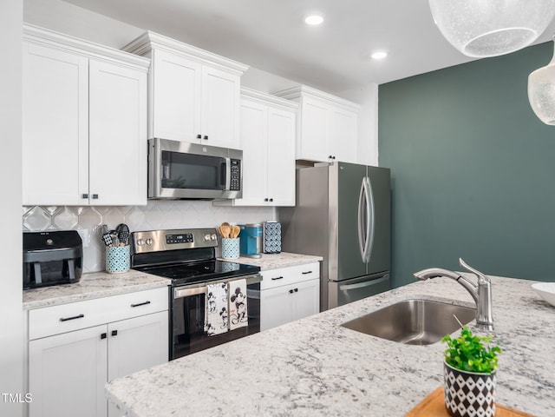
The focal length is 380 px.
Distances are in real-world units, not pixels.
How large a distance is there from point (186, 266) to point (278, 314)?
0.81 m

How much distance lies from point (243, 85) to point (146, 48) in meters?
1.25

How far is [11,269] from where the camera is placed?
1689mm

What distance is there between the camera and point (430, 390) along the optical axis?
37.8 inches

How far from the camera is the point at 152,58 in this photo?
253cm

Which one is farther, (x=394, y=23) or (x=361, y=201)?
(x=361, y=201)

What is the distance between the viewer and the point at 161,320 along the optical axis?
2273 millimetres

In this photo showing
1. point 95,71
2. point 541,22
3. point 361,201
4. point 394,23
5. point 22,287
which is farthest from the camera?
point 361,201

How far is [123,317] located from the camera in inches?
83.0

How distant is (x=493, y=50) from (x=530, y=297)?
57.4 inches

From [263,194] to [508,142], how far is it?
2.20 metres

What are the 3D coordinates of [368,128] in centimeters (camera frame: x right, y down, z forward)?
(101, -89, 423)

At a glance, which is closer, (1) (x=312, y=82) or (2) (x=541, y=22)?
(2) (x=541, y=22)

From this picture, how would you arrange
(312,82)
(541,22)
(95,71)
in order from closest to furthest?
(541,22), (95,71), (312,82)

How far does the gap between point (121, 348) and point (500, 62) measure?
3717 mm

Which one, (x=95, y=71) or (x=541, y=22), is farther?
(x=95, y=71)

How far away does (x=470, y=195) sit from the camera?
3.58 metres

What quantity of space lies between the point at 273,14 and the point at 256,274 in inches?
72.3

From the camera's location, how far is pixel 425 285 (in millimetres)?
2238

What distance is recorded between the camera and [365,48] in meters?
3.23

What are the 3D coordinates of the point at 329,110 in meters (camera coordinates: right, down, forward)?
(0.53, -0.99, 3.89)

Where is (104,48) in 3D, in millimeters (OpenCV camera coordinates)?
(-1039, -961, 2295)

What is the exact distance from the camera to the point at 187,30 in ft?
9.61
